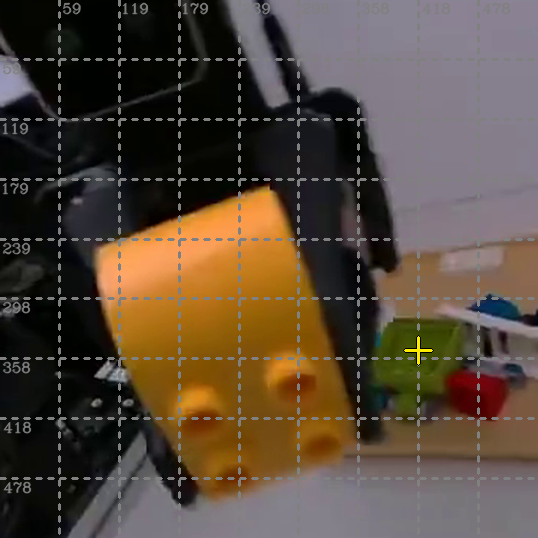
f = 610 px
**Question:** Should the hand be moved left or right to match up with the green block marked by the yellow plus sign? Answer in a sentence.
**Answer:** Horizontally, the green block marked by the yellow plus sign is offset from the gripper to the right.

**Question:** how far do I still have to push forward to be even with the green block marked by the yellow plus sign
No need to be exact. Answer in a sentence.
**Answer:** In the pointing direction, the distance still to close between the jaws and the green block marked by the yellow plus sign is 33 centimetres.

